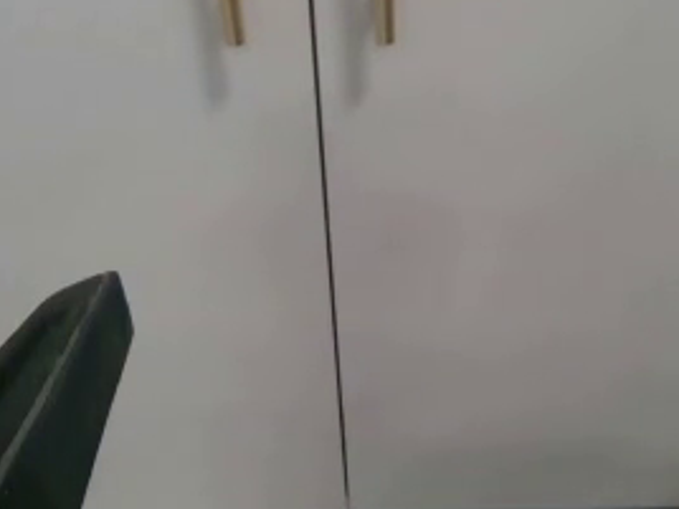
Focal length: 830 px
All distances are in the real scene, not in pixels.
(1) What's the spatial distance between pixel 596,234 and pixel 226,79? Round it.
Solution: roughly 10in
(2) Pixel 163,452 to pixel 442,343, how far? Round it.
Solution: They're about 10in apart.
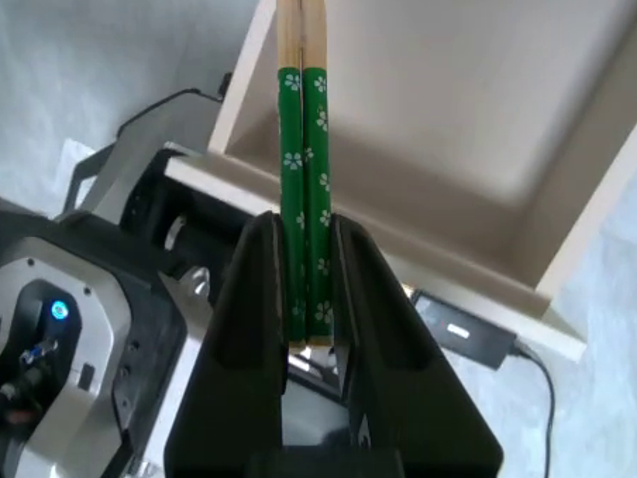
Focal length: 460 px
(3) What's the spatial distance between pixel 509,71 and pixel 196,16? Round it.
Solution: roughly 26in
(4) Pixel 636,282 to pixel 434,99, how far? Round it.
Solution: They're about 24in apart.
